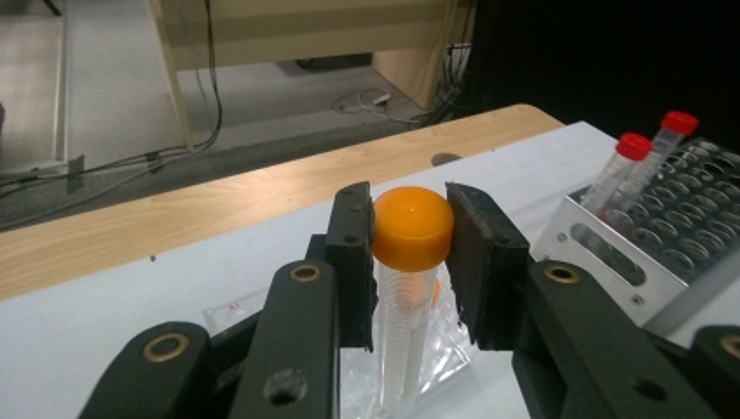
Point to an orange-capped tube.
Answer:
(414,229)

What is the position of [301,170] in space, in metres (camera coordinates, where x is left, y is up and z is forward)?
(0.081, 0.047, 0.450)

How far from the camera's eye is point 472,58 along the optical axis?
1442mm

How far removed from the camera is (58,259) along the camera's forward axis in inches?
12.74

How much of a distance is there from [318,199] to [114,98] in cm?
187.0

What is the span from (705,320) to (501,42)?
1225 mm

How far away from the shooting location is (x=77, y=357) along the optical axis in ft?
0.814

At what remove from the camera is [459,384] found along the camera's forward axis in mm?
262

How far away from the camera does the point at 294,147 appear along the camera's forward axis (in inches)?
64.11

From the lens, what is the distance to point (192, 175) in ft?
4.689

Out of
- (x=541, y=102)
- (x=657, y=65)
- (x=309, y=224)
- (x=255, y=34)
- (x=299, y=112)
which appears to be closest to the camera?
(x=309, y=224)

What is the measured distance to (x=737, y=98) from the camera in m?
0.806

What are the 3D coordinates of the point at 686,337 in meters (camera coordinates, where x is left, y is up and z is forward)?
(-0.261, -0.106, 0.310)

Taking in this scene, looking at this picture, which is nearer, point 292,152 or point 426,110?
point 292,152

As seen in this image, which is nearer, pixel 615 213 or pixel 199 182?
pixel 615 213

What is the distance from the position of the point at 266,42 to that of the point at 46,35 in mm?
1753

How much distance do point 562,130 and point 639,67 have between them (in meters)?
0.623

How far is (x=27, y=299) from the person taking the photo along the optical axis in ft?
0.896
